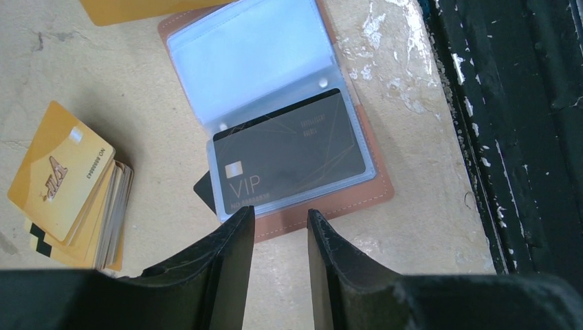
Question: Straight-line distance, gripper fingertips to the black credit card near <288, 152>? Use inches. Digits only.
Answer: 1.5

Question: Along the approach axis only, how far from the fingertips to the top gold card near <69, 155>? Use inches. Digits only.
Answer: 2.2

Question: Sideways distance, fingertips to the top gold card near <69, 155>? Use inches. Digits only. Positive means left.
Answer: 5.6

